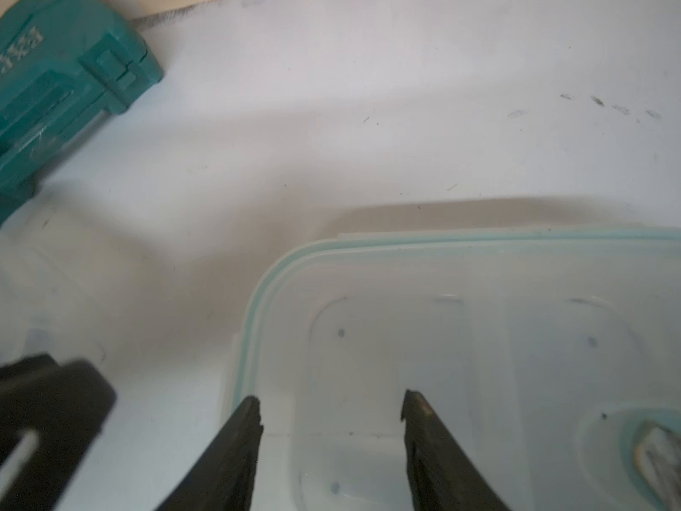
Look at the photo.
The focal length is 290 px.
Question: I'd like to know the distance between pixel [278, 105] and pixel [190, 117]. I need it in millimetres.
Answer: roughly 97 mm

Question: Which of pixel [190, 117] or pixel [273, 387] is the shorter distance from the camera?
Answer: Pixel [273, 387] is in front.

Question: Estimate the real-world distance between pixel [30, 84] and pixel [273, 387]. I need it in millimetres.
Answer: I get 345 mm.

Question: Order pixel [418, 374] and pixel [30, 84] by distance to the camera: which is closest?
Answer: Pixel [418, 374] is in front.

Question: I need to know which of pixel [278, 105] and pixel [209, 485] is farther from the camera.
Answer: Pixel [278, 105].

